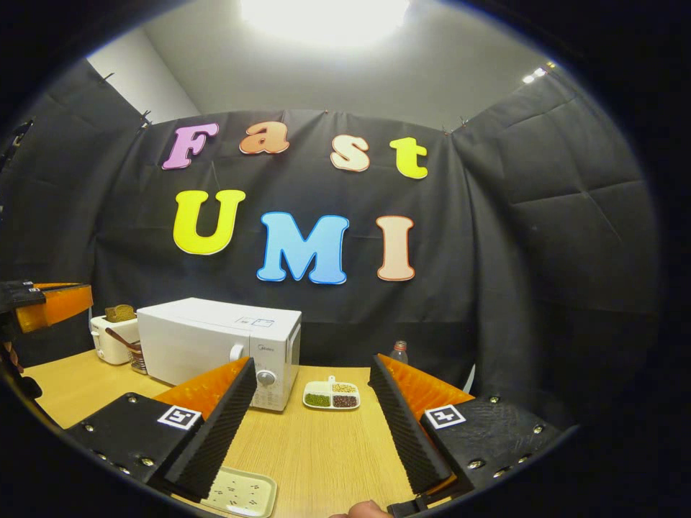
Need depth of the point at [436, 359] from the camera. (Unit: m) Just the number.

0.876

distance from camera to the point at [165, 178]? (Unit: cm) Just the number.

82.9

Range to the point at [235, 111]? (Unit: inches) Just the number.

38.0

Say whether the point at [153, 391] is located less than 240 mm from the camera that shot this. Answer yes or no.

no

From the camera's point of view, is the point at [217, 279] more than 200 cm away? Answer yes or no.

no

